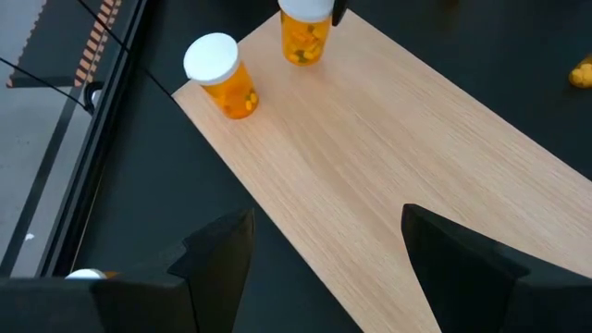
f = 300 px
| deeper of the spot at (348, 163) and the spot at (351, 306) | spot at (348, 163) |
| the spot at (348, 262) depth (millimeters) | 226 |
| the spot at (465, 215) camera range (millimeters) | 223 |
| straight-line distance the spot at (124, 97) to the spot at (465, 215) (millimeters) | 398 |
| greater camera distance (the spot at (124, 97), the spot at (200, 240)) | spot at (124, 97) |
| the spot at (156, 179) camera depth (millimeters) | 329 |
